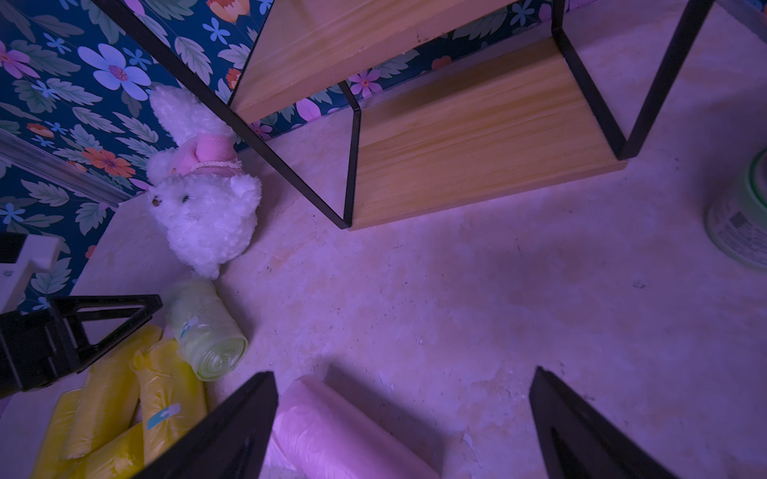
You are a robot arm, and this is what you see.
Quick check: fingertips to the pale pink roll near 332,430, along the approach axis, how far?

5.5 centimetres

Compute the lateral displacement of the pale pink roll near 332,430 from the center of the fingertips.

left 5.2 centimetres

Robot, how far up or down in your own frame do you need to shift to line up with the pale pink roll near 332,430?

down 12.4 centimetres

